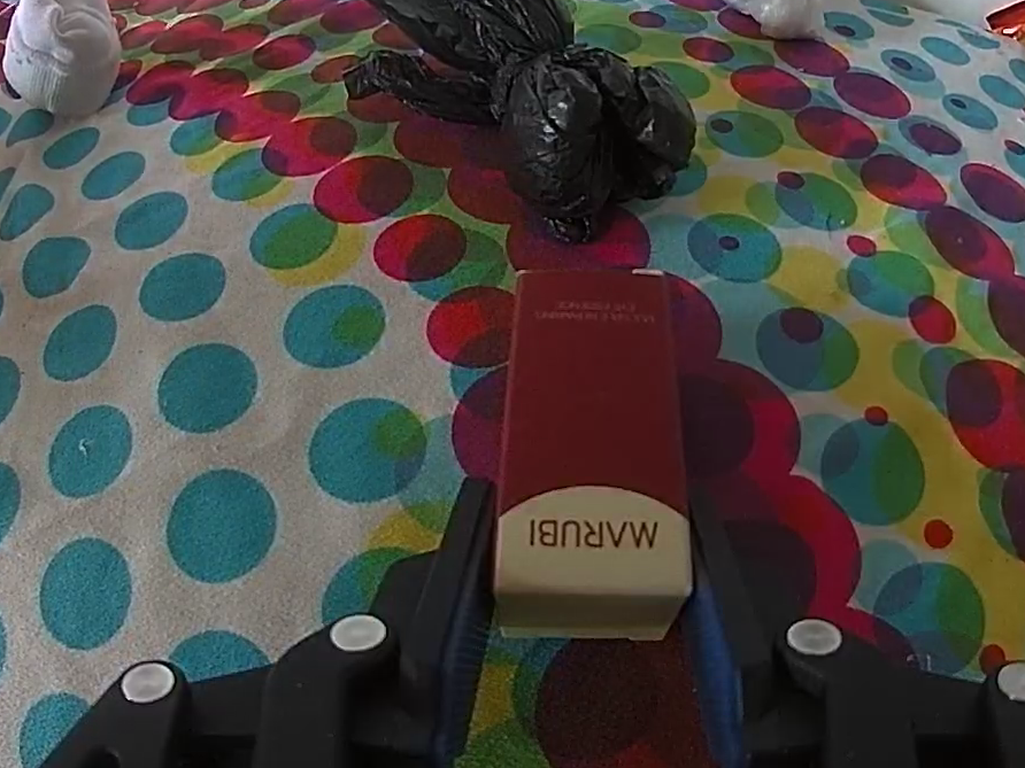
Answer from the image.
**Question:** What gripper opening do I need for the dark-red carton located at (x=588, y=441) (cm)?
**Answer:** approx. 2.8cm

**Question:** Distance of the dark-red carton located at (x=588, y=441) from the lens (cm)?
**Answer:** approx. 10.9cm

